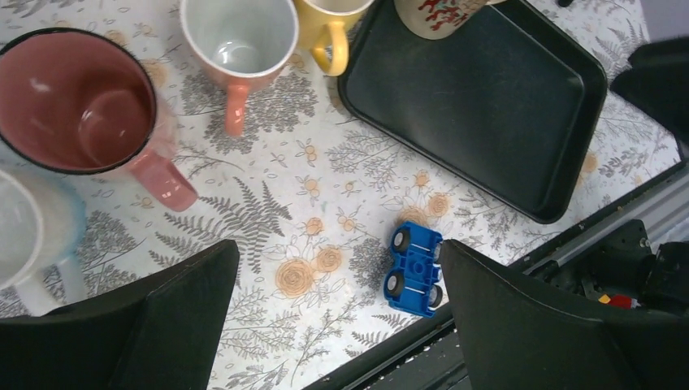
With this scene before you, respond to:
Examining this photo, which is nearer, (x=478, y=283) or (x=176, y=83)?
(x=478, y=283)

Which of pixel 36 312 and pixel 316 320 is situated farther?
pixel 316 320

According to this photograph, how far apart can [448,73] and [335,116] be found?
0.513 ft

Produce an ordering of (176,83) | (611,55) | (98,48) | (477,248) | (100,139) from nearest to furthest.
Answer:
(98,48)
(100,139)
(176,83)
(477,248)
(611,55)

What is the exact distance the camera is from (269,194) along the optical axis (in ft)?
1.170

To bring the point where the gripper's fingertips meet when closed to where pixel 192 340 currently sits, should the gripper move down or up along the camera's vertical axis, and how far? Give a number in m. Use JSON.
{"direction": "down", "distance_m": 0.024}

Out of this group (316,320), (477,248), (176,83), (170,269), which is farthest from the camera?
(477,248)

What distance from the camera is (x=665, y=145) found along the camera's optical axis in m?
0.551

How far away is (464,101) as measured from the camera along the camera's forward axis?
0.429 metres

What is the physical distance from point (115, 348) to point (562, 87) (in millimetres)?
569

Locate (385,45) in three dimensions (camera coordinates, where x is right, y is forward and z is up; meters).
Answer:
(0.045, 0.394, 0.173)

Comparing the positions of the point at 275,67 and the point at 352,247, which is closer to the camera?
the point at 275,67

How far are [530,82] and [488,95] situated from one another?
7.4 cm

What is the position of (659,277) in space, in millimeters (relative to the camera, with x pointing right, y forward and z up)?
(364, 402, -91)

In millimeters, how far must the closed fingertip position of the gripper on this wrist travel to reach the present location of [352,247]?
239

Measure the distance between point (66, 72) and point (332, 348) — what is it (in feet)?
1.108

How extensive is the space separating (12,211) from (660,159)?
2.700ft

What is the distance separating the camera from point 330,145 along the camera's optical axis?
0.376 metres

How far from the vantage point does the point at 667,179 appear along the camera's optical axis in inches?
21.93

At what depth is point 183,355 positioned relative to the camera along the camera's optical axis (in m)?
0.098

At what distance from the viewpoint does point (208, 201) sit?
338 mm

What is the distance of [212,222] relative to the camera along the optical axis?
339mm

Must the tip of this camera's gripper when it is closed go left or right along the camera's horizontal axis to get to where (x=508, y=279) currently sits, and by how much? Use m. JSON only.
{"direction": "right", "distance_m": 0.047}

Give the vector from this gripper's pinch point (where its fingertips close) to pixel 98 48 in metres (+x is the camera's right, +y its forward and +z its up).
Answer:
(-0.154, 0.069, 0.114)

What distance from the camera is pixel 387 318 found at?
40.0 cm

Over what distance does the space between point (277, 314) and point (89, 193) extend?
0.679 ft

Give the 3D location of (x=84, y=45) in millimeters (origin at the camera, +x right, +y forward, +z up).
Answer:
(-162, 213, 95)
